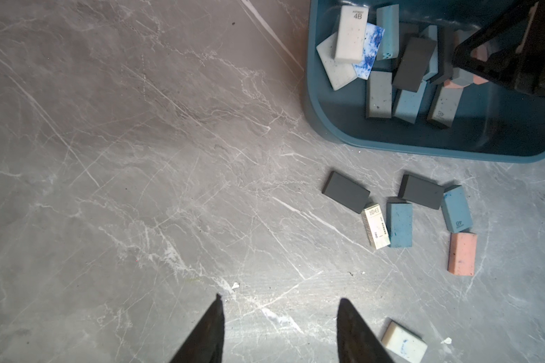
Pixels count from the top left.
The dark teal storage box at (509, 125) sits 12.1 in from the gripper's fingertips.
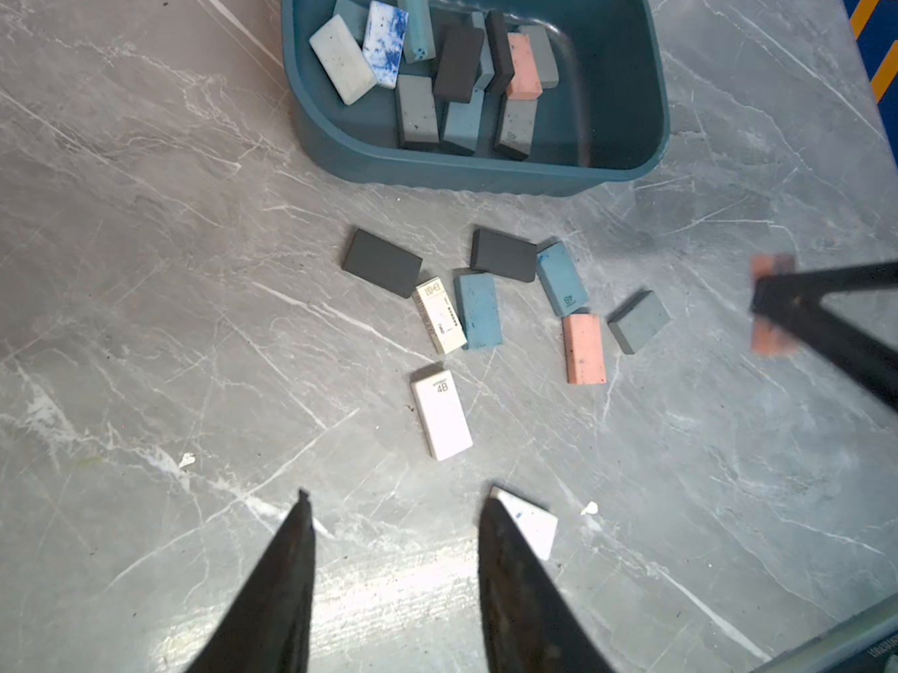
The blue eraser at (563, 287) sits 9.6 in from the gripper's fingertips.
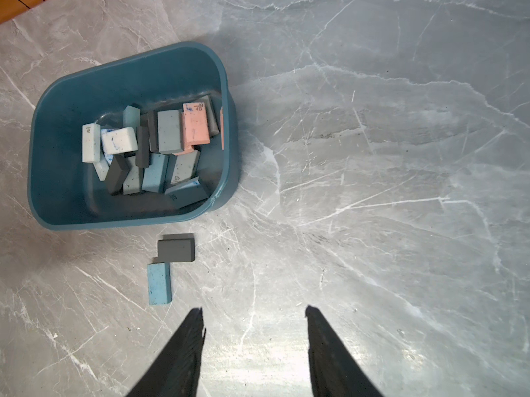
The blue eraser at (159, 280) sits 8.1 in from the gripper's fingertips.
